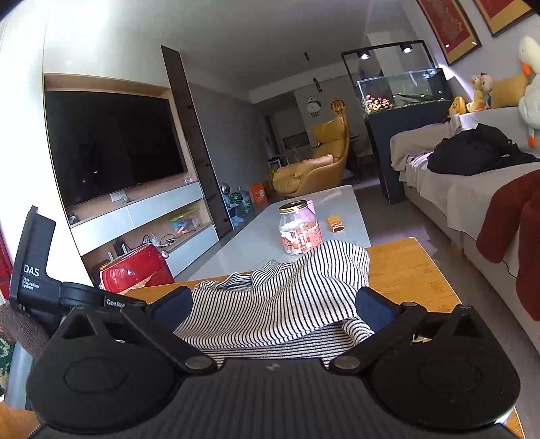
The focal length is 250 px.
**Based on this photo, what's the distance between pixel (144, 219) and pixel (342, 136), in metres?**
Approximately 2.052 metres.

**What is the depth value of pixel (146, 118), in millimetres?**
About 2188 millimetres.

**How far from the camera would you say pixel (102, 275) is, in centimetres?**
About 70.7 centimetres.

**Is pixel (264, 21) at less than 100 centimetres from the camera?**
Nope

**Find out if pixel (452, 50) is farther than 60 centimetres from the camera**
Yep

